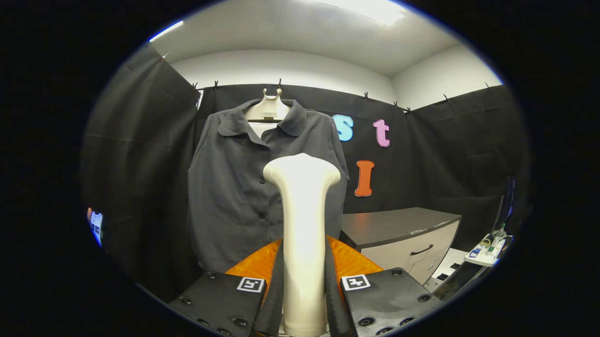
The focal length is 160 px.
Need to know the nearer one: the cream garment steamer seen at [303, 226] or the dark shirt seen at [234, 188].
The cream garment steamer.
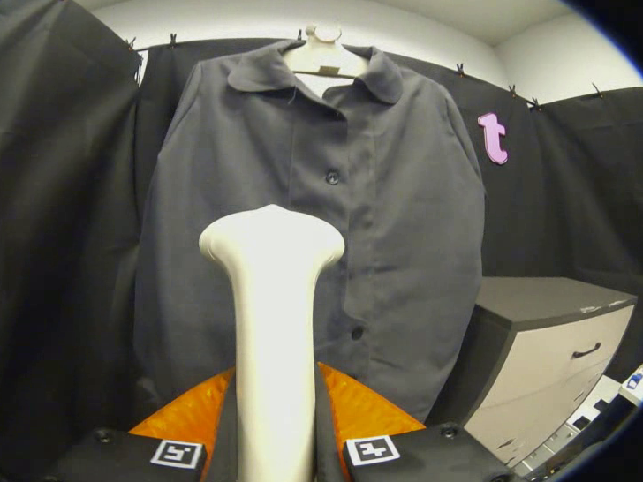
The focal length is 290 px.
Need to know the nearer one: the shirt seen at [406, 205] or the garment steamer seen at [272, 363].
The garment steamer.
